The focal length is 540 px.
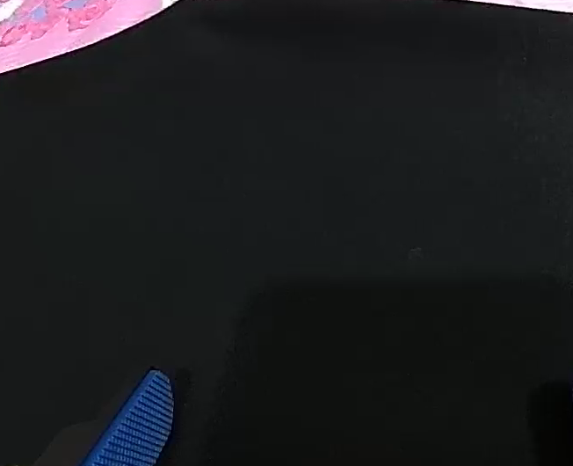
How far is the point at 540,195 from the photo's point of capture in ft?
0.438

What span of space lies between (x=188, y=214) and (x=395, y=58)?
0.084 m

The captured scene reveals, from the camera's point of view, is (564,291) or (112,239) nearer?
(564,291)

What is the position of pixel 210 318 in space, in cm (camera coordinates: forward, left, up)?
(14.1, 2.0, -2.2)

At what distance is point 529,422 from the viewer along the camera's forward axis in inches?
4.22

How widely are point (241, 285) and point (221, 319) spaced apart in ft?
0.035

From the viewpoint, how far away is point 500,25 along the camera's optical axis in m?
0.166

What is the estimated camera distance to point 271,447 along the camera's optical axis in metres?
0.121

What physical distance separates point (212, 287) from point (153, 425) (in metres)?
0.045

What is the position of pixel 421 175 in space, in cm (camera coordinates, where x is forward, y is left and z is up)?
(14.6, -3.7, 1.6)

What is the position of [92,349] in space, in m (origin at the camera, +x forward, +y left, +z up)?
(0.145, 0.056, -0.033)

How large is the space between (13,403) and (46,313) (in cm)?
3.0

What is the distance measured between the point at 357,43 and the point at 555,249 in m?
0.097

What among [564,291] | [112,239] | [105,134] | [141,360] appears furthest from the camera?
[105,134]

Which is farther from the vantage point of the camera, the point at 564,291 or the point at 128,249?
the point at 128,249

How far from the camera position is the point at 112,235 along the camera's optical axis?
162 millimetres

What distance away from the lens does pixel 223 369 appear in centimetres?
13.3

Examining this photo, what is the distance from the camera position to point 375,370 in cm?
12.3

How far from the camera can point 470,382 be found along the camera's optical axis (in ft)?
0.379

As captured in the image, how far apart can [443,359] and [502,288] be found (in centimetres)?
2.3

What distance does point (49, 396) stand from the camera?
141mm

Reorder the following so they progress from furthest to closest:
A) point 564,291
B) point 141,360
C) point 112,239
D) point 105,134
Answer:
point 105,134
point 112,239
point 141,360
point 564,291
